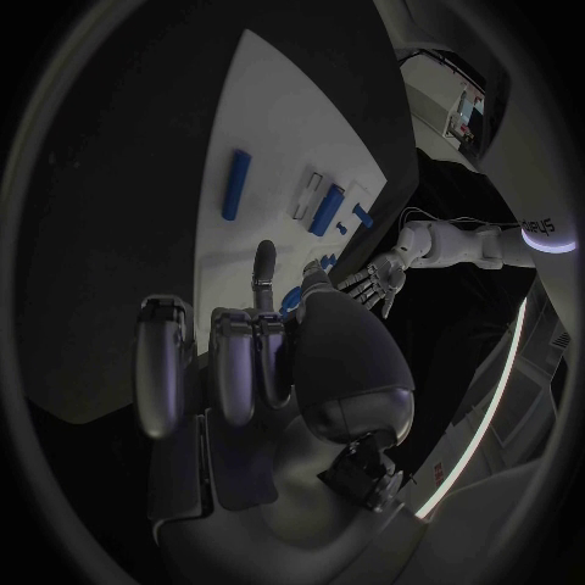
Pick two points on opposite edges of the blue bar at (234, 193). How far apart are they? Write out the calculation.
True span ≈ 4.9 cm
Endpoints: (229, 219), (243, 151)
Apparent span = √((243 - 229)² + (219 - 151)²) = 69 px
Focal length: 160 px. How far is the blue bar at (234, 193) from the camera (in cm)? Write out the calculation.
Depth = focal length · true span / apparent span = 160 · 4.9 / 69 = 11.4 cm
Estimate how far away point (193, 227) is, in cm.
13.7
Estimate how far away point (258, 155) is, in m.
0.13
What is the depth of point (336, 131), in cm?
15.6
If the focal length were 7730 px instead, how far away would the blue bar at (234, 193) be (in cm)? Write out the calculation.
Depth = focal length · true span / apparent span = 7730 · 4.9 / 69 = 548.9 cm
